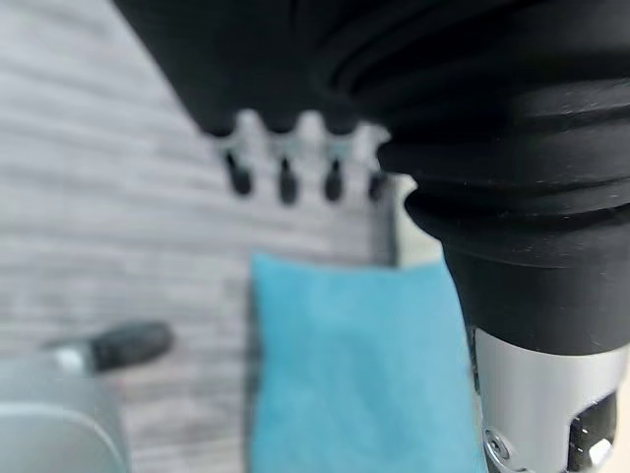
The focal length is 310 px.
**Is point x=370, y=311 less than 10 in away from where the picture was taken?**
No

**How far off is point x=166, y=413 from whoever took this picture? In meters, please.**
0.509 m

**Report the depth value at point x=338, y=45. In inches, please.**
2.6 in

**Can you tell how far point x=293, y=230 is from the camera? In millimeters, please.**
644 mm

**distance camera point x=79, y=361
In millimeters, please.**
445 mm

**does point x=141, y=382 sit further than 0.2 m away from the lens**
Yes

